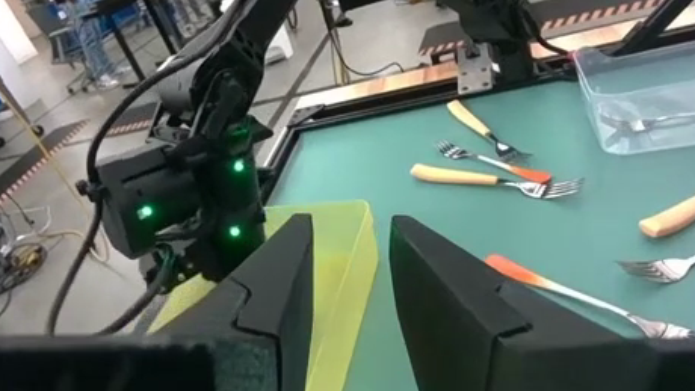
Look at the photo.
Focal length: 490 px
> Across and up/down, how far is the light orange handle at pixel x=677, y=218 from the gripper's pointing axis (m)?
To center the light orange handle at pixel x=677, y=218 on the tool axis, the gripper moves 0.313 metres right and 0.146 metres down.
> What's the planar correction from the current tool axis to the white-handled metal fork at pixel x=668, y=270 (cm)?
The gripper should go 28.2 centimetres right and 17.1 centimetres down.
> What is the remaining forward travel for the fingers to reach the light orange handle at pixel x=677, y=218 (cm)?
Looks like 28.3 centimetres.
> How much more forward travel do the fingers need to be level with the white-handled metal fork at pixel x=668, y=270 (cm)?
24.0 centimetres.
